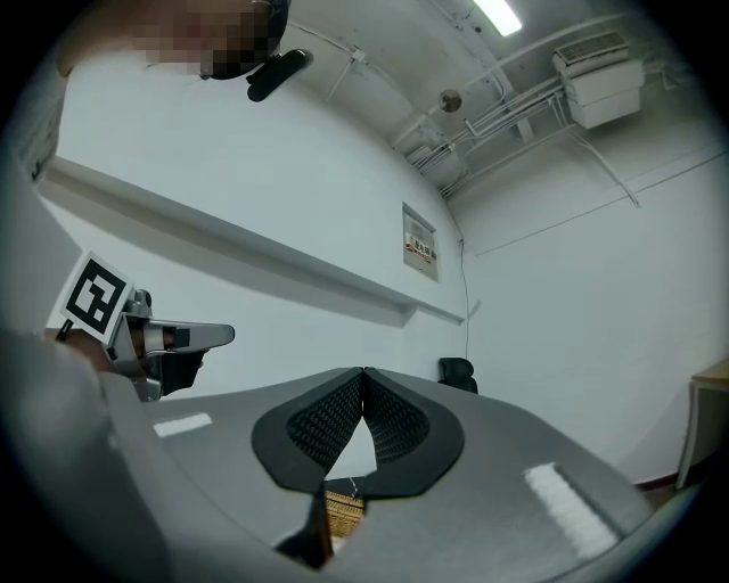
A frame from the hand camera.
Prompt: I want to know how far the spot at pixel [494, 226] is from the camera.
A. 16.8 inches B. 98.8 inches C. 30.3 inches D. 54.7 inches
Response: D. 54.7 inches

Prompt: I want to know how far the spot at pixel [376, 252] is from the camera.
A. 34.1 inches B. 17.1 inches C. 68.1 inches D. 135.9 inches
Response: A. 34.1 inches

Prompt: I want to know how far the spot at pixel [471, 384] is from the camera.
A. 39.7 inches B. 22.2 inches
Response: A. 39.7 inches

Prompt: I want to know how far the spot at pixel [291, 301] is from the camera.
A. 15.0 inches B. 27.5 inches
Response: B. 27.5 inches

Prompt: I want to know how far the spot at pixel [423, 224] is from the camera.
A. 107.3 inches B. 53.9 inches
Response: B. 53.9 inches

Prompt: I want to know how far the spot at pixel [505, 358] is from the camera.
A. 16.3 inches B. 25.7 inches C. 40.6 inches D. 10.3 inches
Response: C. 40.6 inches

